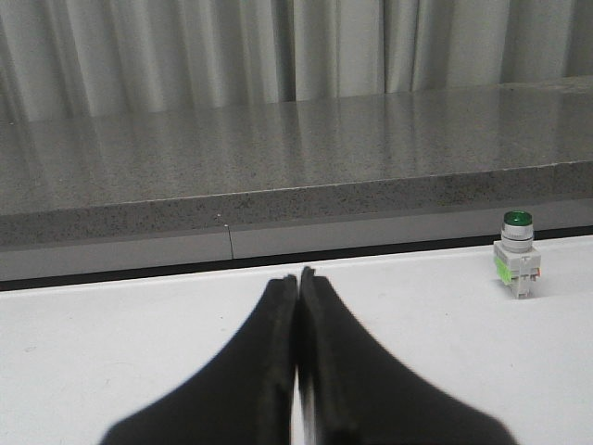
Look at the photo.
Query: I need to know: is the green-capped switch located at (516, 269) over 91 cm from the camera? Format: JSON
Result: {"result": false}
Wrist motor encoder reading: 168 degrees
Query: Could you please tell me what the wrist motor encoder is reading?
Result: 168 degrees
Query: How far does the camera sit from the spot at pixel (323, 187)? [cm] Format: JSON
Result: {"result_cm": 50.8}
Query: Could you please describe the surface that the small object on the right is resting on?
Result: A plain white, flat surface
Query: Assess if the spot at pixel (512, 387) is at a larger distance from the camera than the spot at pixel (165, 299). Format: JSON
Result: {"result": false}
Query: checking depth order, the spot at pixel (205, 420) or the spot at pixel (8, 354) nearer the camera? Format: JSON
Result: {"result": "spot at pixel (205, 420)"}
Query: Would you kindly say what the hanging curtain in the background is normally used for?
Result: Covering a window or blocking light
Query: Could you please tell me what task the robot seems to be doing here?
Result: It seems to be getting ready to reach for or press the small object with the green top.
